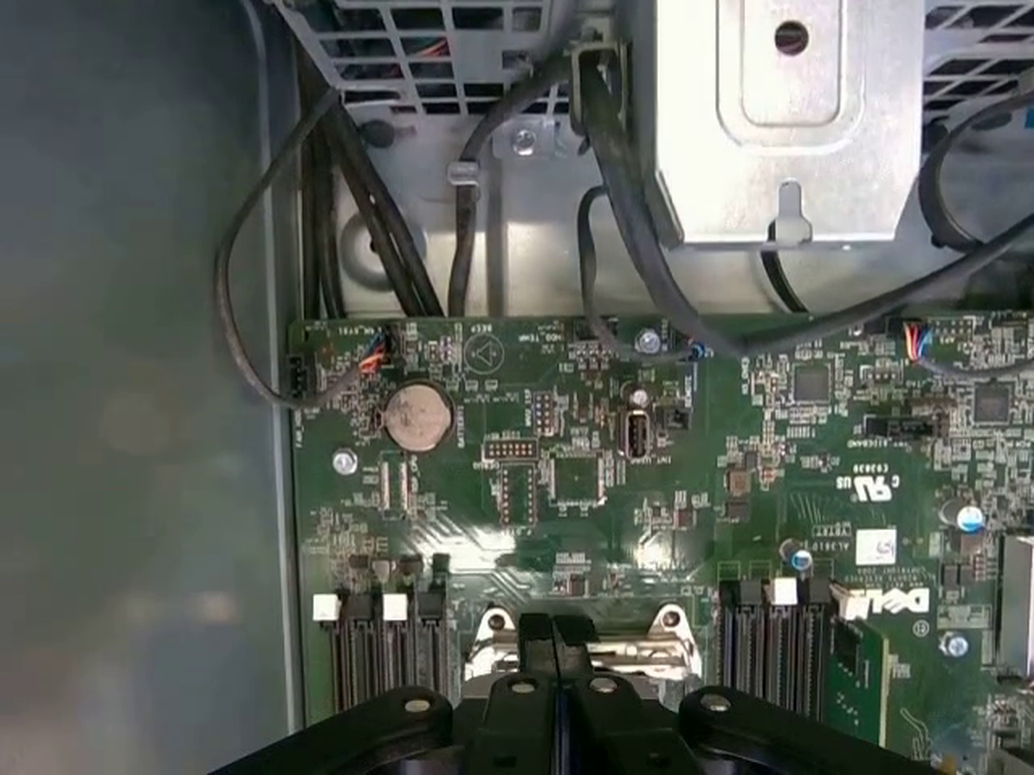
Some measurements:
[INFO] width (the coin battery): 2 cm
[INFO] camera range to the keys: no keys visible
